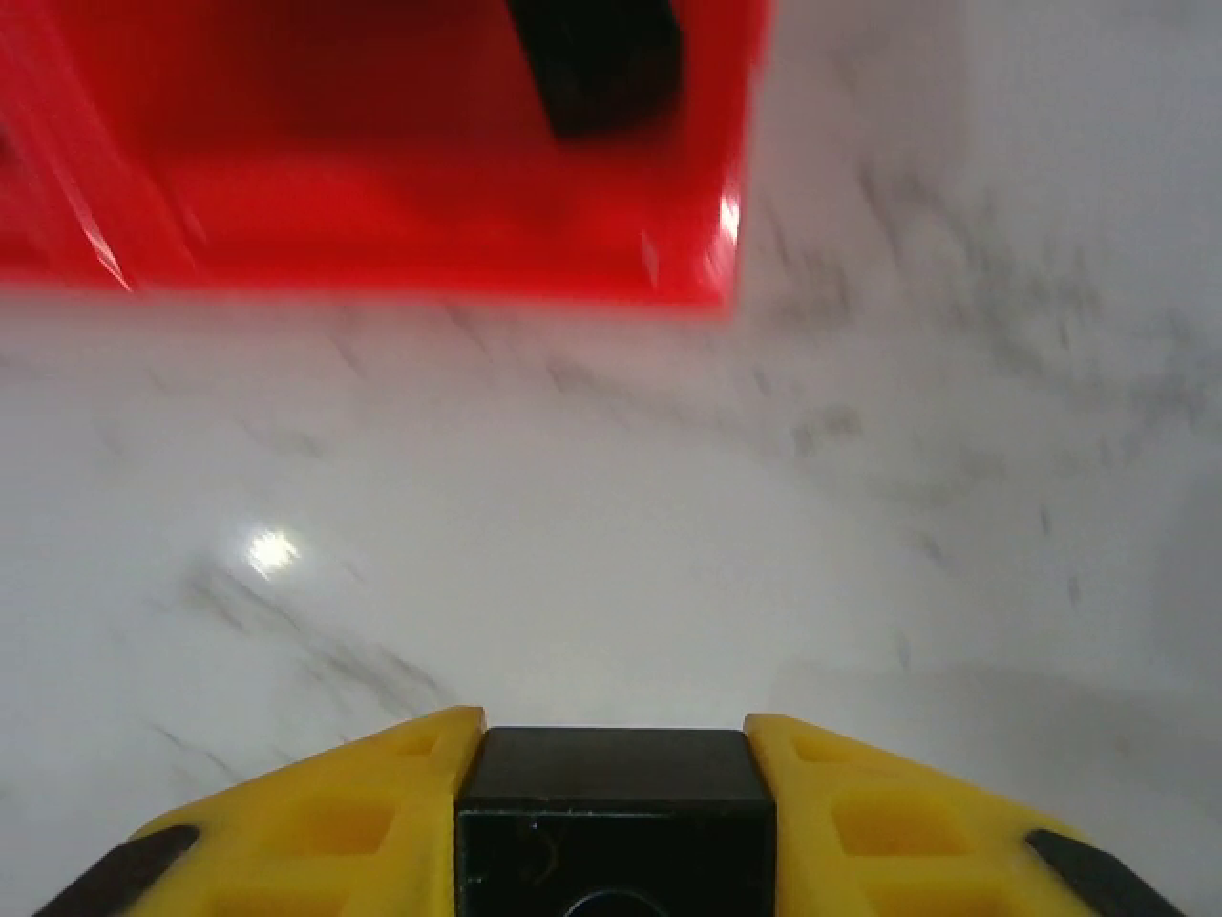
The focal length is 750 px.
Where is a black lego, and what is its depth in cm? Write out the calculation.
Pixel: (615, 818)
Endpoints: (457, 822), (774, 822)
Span in the image = 774 − 457 = 317 px
Actual span ≈ 2.9 cm
Depth = focal length × actual span ÷ span in the image = 750 × 2.9 ÷ 317 = 6.9 cm
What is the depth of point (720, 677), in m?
0.16
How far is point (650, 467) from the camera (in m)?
0.17
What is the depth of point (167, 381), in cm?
18.2
